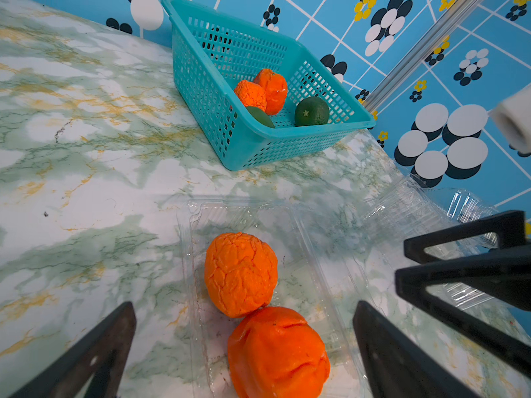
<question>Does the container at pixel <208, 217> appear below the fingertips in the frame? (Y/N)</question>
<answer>N.</answer>
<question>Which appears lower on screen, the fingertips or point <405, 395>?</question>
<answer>Point <405, 395>.</answer>
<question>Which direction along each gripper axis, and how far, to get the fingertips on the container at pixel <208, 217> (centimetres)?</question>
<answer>Left: 3.8cm, down: 6.3cm and forward: 16.1cm.</answer>
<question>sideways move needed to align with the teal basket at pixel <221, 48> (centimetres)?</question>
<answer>Left: 3.5cm.</answer>
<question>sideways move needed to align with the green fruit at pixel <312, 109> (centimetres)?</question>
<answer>Right: 14.8cm.</answer>
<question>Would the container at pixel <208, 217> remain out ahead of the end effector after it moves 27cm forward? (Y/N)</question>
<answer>N.</answer>
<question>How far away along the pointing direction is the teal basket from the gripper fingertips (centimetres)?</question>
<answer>41.4cm.</answer>
